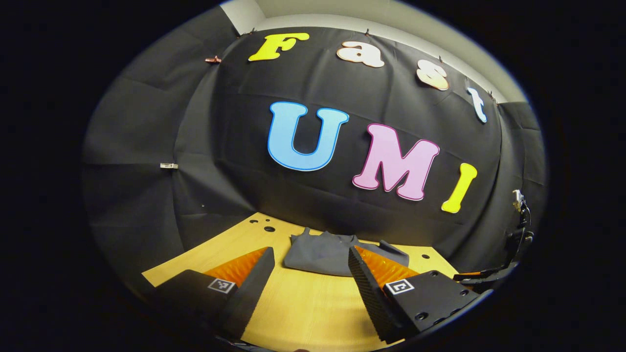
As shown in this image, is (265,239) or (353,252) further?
(265,239)

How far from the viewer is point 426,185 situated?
0.583 metres

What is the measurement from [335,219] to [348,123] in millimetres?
501

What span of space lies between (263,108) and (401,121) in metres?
0.617

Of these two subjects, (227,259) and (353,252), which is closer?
(353,252)

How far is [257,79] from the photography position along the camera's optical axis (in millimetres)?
588

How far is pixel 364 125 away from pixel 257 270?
0.649 meters

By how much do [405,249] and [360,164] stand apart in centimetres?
57.7

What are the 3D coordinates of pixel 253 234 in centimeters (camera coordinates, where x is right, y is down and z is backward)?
(-25.4, 26.5, -60.2)

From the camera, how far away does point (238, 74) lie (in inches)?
22.98

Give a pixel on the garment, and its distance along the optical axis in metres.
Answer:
(323,252), 0.576 metres

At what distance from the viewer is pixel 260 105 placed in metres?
0.625

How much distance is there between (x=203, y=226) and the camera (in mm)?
666

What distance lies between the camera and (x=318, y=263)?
478 millimetres

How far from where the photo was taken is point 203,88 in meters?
0.535

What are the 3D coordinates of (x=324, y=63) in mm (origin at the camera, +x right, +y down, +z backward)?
(56, -617, -535)

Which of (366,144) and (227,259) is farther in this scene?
(366,144)

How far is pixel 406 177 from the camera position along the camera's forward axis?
60.0cm
